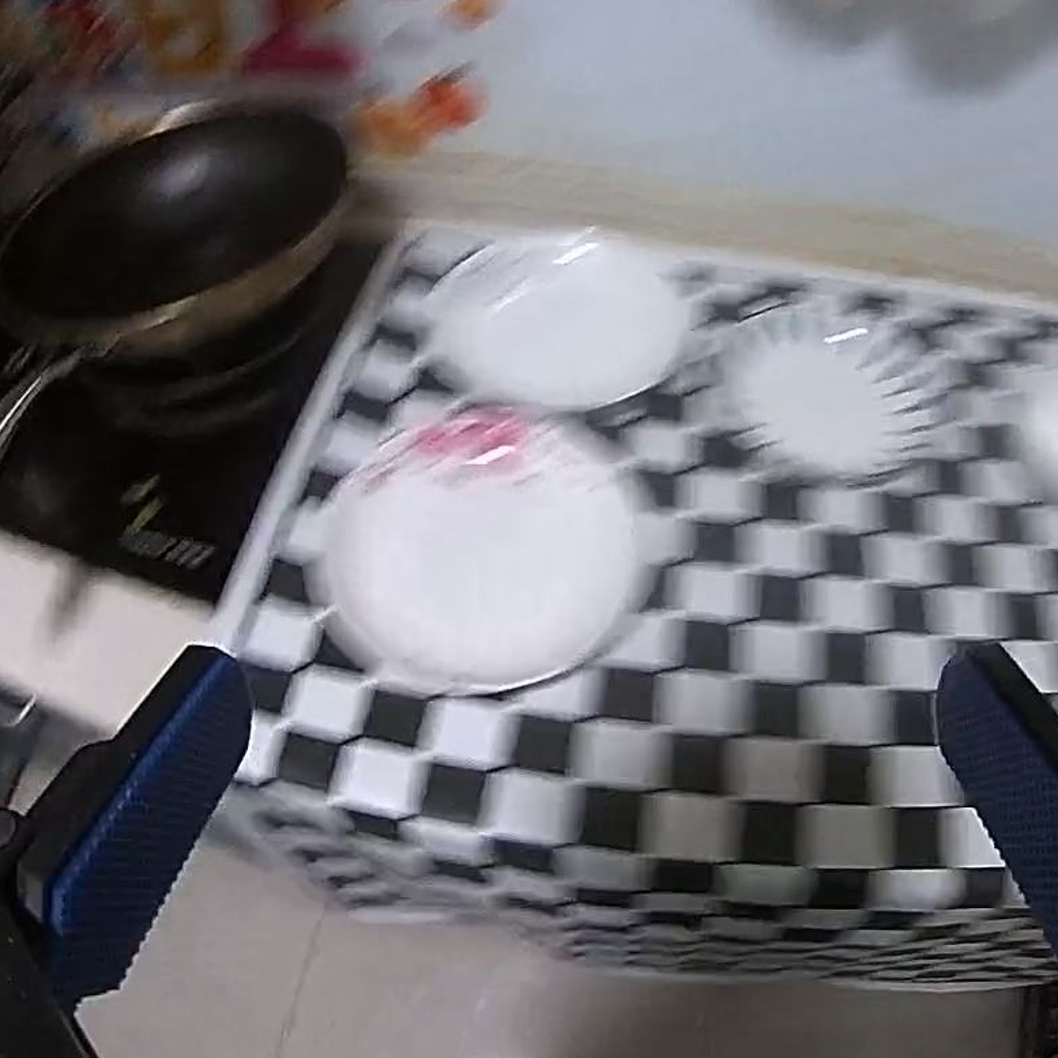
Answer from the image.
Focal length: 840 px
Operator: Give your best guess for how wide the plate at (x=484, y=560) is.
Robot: roughly 21.9 centimetres
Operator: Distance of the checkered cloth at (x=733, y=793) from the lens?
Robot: roughly 45.9 centimetres
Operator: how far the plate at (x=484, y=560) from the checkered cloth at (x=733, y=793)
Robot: roughly 22.7 centimetres
